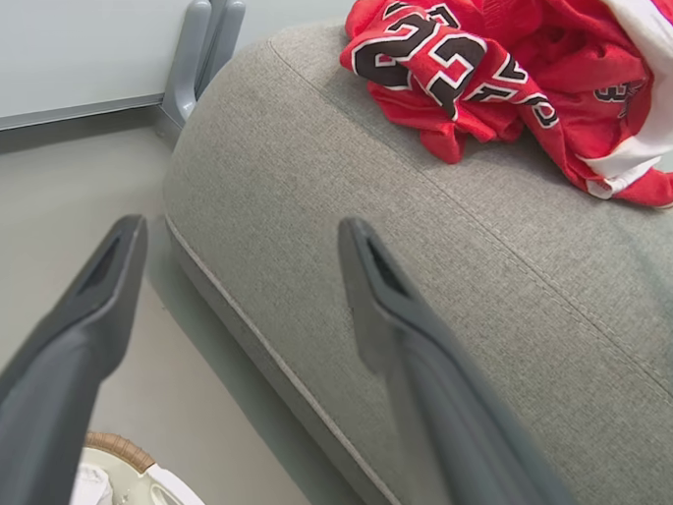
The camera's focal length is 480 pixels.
(1) Between pixel <321, 308> and the basket at <119, 453>, what's the distance? A rough figure will do.
Solution: 18cm
(2) Relative to the basket at <119, 453>, how far back does the clothing at <532, 65> sit? A rough figure will do.
Solution: 6cm
(3) Depth reading at the seat at <532, 309>? A rough figure will do.
Solution: 33cm
(4) As seen in the photo, which lies farther from the camera: pixel <496, 86> or pixel <321, 308>?
Solution: pixel <321, 308>
